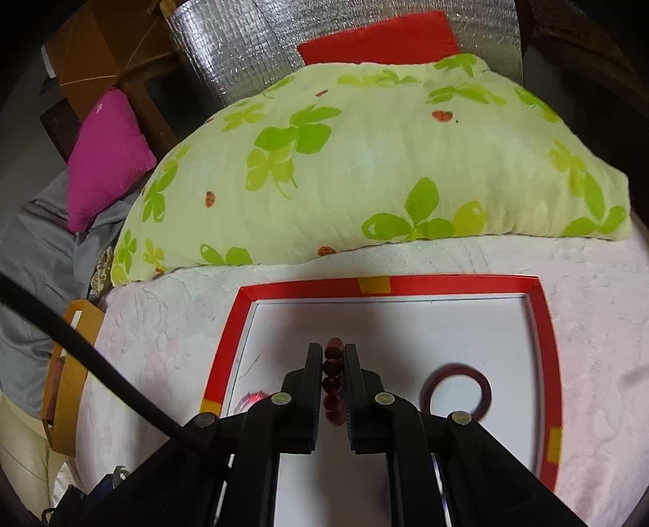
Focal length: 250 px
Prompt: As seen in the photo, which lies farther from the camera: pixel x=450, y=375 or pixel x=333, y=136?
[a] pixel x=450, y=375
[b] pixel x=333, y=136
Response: b

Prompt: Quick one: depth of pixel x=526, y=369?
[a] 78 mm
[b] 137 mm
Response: b

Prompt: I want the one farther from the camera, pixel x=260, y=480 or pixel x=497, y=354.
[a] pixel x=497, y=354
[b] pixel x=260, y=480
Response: a

